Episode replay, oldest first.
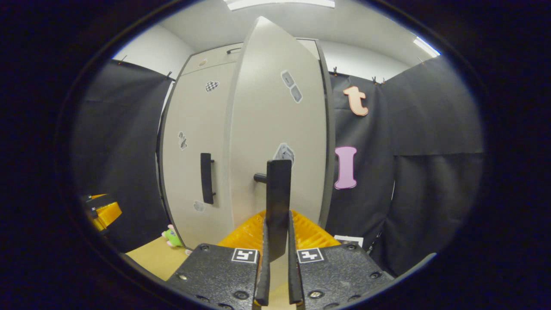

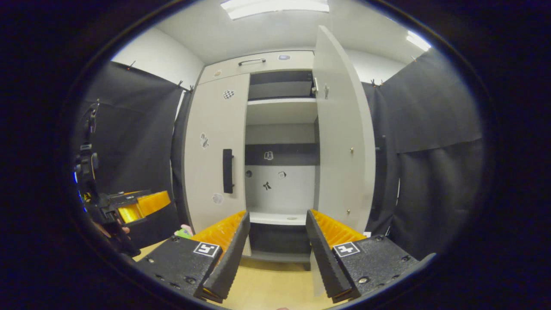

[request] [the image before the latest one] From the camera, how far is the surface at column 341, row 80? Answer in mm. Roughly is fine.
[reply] Estimated at 673 mm.
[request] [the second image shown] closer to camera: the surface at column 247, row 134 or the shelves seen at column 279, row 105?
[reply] Looks like the shelves seen at column 279, row 105.
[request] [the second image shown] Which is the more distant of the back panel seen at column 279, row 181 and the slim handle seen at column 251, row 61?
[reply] That would be the back panel.
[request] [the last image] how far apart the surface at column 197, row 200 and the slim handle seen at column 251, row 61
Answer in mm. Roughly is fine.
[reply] 550 mm
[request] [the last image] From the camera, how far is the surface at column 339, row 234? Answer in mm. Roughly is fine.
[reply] About 88 mm from the camera.
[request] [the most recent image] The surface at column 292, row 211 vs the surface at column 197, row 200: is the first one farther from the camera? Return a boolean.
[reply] true
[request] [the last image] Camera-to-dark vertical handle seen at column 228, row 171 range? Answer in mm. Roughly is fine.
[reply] The camera is 314 mm from the dark vertical handle seen at column 228, row 171.
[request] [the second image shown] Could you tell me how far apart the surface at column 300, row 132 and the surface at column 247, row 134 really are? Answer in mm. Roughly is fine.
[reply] That's roughly 236 mm.
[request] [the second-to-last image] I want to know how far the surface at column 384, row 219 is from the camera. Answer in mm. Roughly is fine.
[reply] Somewhere near 678 mm.
